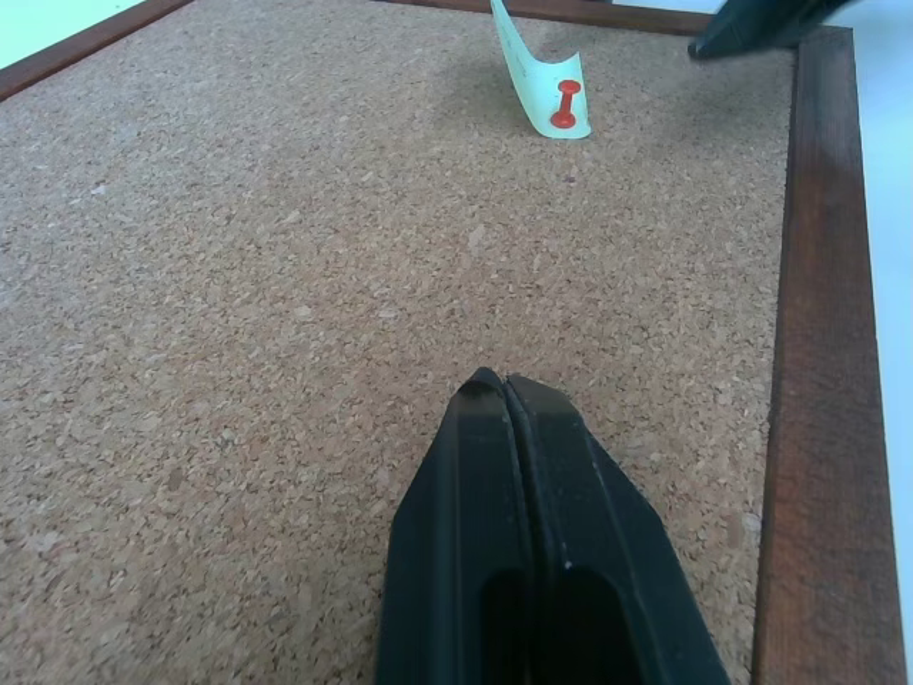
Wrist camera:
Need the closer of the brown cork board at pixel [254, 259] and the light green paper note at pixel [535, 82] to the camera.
the brown cork board

